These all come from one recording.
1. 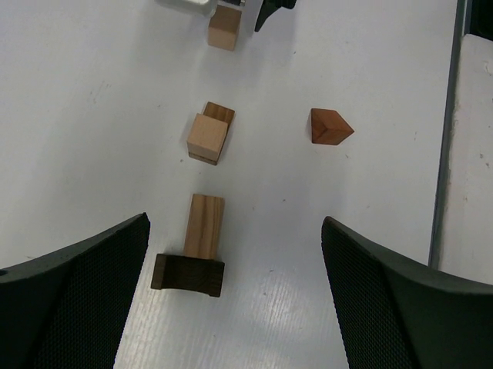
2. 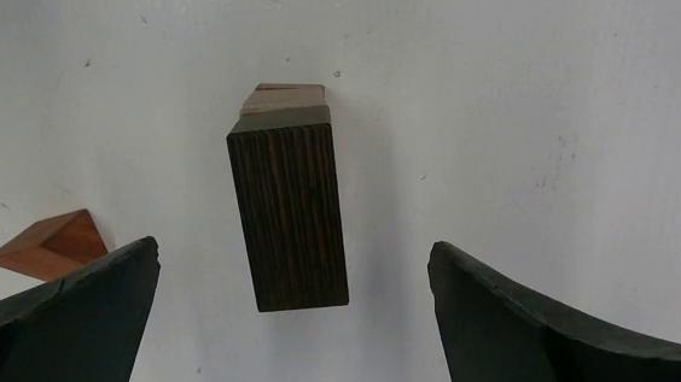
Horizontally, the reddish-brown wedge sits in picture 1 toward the right.
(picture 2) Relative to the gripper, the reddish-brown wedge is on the left.
